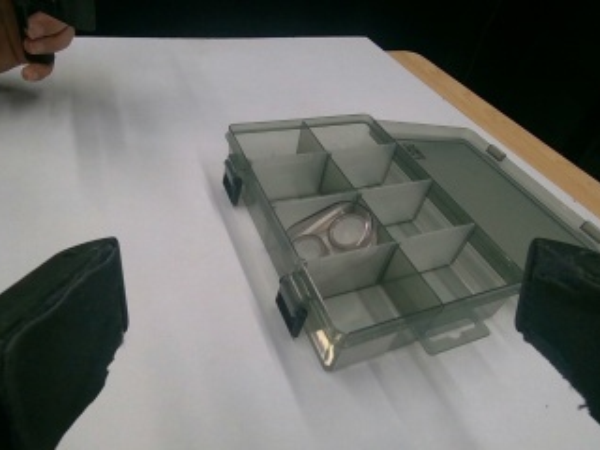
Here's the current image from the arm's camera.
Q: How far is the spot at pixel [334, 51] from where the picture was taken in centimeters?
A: Approximately 57.3 centimeters.
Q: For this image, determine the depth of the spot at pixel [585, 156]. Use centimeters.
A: Approximately 123.9 centimeters.
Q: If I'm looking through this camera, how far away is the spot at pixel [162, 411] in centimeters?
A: Approximately 19.7 centimeters.
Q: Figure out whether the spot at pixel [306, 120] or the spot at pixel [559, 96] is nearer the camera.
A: The spot at pixel [306, 120].
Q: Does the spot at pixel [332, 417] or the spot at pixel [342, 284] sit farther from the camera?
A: The spot at pixel [342, 284].
